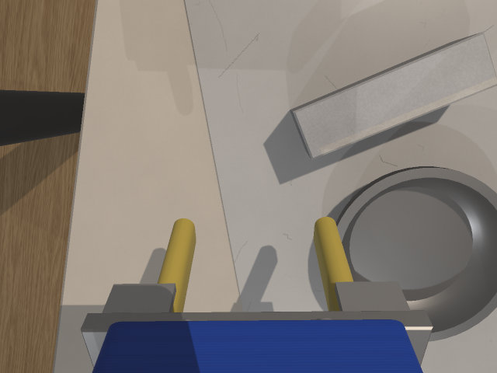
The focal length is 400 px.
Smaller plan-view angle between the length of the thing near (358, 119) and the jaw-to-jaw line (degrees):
22 deg
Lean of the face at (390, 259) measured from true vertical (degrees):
90 deg
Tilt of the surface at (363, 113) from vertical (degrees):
90 deg
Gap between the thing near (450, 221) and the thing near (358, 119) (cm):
2cm
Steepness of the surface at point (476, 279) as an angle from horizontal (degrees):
54 deg
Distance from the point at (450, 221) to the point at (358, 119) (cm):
8cm
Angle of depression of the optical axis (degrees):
77 deg
